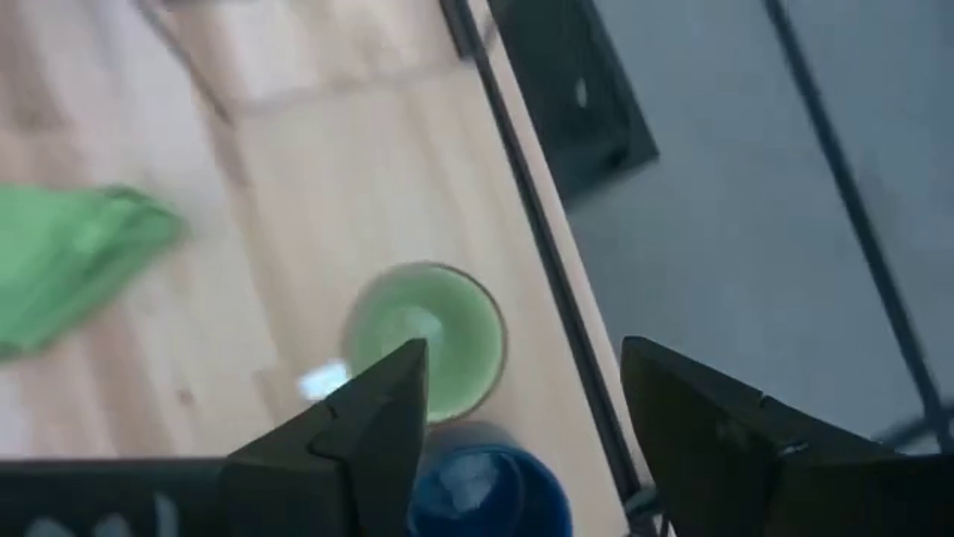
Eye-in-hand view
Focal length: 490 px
Check whether the light green mug seen at (425, 300) lies right of the TCP. No
By how much should the gripper move forward to bring its tips level with the light green mug seen at (425, 300)? Round it. Answer in a sentence. For the fingertips to be even with the light green mug seen at (425, 300), the arm must advance 16 cm.
